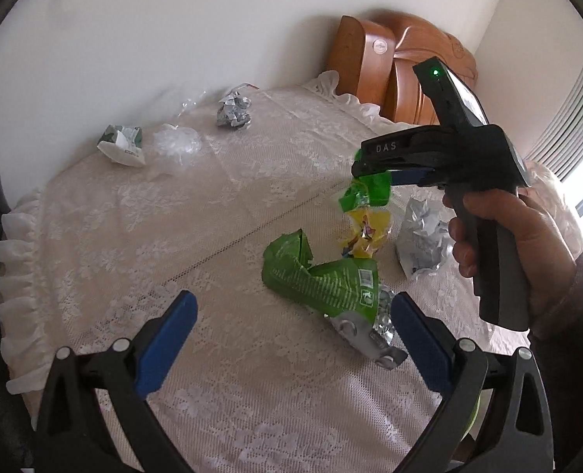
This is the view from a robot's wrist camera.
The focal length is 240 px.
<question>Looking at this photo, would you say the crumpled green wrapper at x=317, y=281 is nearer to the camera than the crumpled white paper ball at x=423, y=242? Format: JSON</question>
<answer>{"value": true}</answer>
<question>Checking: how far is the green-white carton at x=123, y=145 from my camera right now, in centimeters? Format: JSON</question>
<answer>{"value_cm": 24}</answer>
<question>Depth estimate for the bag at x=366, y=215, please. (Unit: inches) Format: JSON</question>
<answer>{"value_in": 9}</answer>
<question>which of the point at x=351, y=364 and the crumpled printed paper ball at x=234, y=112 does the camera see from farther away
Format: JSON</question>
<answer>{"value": "crumpled printed paper ball at x=234, y=112"}</answer>
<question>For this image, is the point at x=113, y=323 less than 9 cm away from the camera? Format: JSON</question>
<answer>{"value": false}</answer>
